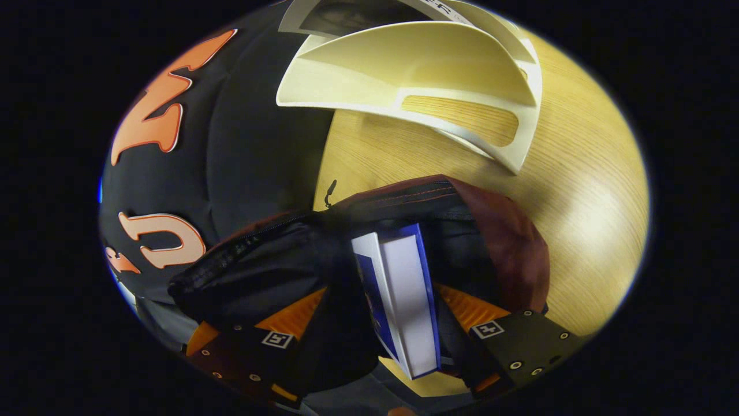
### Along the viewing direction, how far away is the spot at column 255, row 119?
0.287 m

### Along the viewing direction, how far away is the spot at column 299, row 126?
0.372 m

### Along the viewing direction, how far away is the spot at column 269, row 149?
0.358 m

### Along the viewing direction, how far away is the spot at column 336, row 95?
0.184 m

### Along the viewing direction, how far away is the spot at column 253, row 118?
0.282 m

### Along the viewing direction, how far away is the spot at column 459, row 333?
0.066 m

